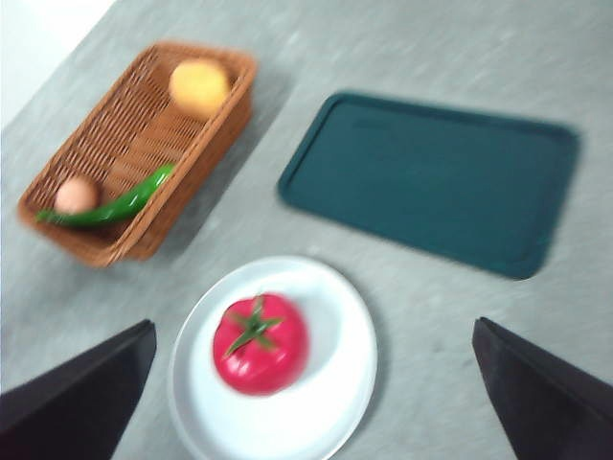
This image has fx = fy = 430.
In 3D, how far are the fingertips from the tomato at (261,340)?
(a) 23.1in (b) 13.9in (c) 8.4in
c
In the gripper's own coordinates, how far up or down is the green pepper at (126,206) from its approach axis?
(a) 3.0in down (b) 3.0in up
a
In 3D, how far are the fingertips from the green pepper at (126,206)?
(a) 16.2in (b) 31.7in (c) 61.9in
a
